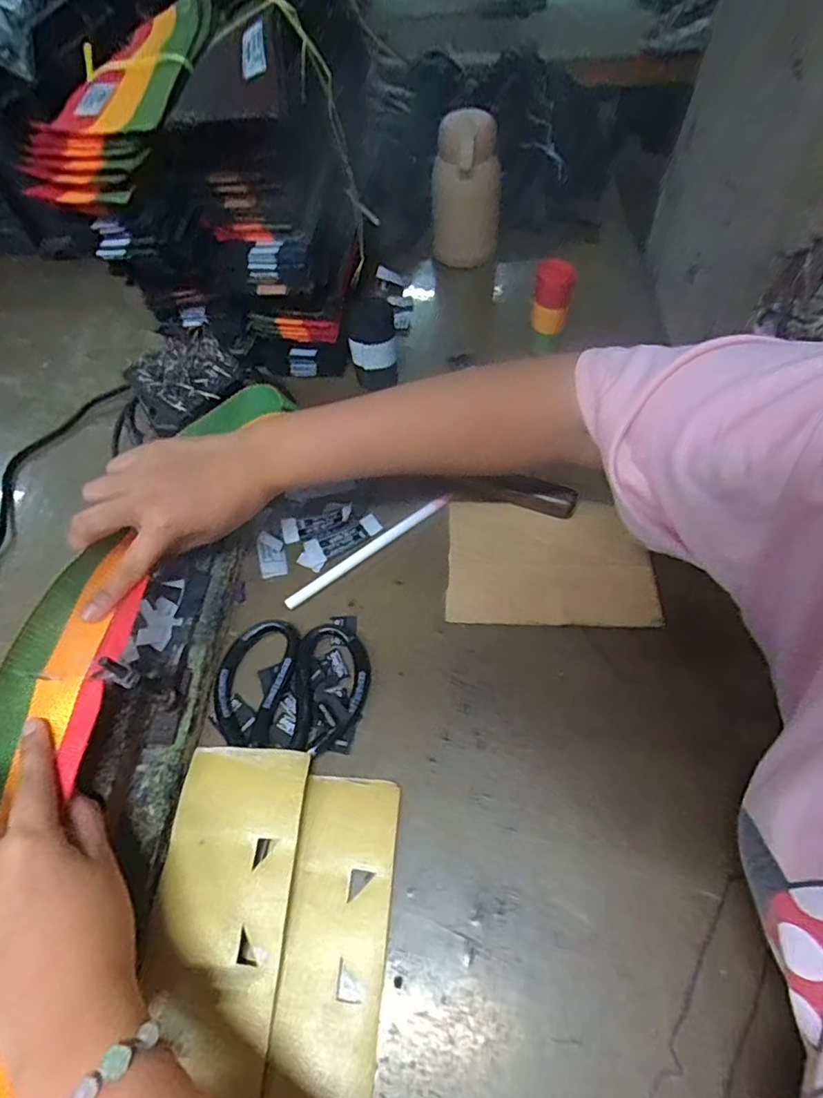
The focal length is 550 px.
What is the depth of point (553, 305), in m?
0.534
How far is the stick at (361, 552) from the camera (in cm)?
44.6
